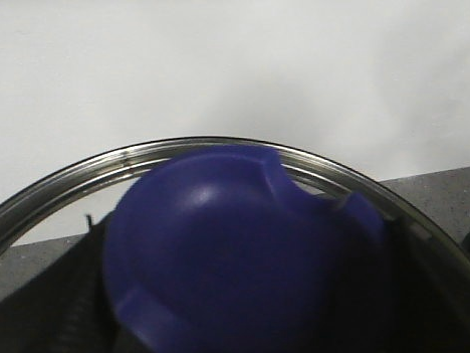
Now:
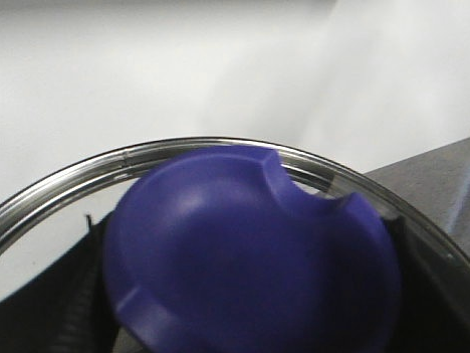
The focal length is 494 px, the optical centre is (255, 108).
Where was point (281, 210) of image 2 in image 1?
moved
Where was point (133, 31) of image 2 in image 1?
out of view
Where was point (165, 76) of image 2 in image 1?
[390, 24]
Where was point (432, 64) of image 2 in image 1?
out of view
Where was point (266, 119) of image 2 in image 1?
out of view
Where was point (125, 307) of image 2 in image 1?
on the gripper
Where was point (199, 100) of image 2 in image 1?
[416, 51]
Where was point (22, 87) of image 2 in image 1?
[271, 23]
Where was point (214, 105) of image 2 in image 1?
[430, 57]
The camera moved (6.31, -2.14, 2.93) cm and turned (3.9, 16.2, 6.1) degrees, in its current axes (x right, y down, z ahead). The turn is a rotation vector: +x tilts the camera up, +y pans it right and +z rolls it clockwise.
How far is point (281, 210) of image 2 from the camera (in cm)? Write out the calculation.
In image 1: it moved, so can't triangulate
Depth by eye ≈ 10.3 cm
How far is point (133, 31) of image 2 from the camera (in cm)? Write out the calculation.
In image 1: out of view, so can't triangulate
Depth by eye ≈ 39.2 cm
